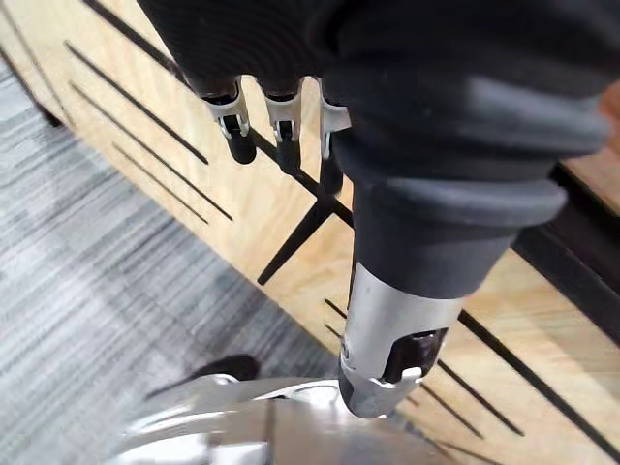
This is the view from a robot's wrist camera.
1. For this image, is the spot at pixel (x=30, y=201) less than 120 cm away from the camera?
Yes
2. Looking at this photo, what's the depth of the spot at pixel (x=585, y=162)? Tell me briefly.
11.9 cm.
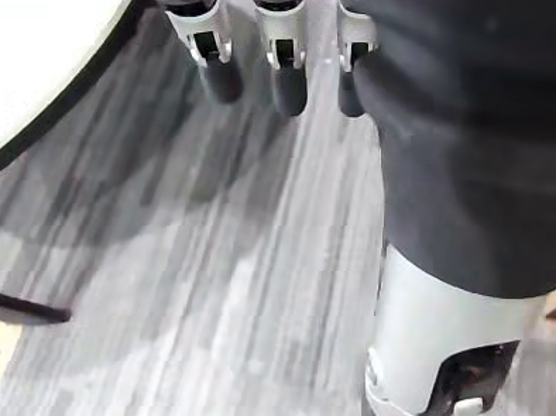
3. For this image, is the spot at pixel (x=463, y=261) less than 20 cm away from the camera?
Yes
4. Looking at this photo, what's the depth of the spot at pixel (x=408, y=341)? Tell me briefly.
12.5 cm.
